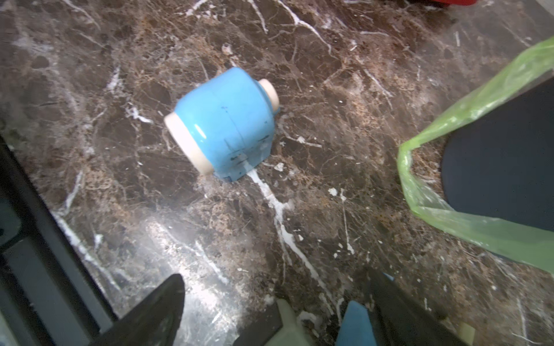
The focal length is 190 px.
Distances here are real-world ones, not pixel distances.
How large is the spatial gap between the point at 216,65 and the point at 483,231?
280 mm

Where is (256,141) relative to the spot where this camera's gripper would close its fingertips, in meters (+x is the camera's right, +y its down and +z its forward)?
(-0.015, -0.072, 0.048)

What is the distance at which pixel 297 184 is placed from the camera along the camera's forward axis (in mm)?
208

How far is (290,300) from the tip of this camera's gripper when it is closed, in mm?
108

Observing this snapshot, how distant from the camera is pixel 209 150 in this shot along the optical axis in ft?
0.418

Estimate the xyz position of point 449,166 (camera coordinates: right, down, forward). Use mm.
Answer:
(196, -6, 219)

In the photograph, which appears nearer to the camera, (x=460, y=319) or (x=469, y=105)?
(x=469, y=105)

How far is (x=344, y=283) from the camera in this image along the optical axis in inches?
7.50

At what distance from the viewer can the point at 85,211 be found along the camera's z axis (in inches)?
7.15

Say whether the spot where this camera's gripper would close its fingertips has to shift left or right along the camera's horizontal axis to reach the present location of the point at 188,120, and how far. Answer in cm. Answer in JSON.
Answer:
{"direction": "left", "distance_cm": 5.6}

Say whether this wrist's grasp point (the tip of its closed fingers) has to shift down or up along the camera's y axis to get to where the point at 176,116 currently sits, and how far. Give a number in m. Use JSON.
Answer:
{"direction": "up", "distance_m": 0.085}

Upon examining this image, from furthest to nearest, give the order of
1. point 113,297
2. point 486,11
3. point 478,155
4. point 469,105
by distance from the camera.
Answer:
point 486,11, point 478,155, point 113,297, point 469,105

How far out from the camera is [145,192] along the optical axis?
0.191 metres

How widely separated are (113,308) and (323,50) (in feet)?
1.110

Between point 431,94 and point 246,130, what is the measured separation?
26.4 cm

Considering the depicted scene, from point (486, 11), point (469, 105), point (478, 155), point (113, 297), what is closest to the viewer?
point (469, 105)

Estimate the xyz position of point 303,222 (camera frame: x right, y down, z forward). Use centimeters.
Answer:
(2.8, 4.8, 20.0)

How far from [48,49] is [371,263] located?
1.339ft

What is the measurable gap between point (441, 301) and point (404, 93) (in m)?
0.223

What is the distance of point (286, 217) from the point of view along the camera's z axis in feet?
0.653

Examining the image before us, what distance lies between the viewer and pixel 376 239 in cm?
20.4

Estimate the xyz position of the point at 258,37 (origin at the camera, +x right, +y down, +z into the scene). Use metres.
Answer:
(-0.022, -0.158, 0.245)

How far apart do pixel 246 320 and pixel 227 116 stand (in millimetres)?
166

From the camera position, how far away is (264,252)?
190mm

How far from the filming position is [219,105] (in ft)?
0.412

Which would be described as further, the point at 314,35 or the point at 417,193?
the point at 314,35

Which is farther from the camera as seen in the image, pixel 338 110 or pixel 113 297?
pixel 338 110
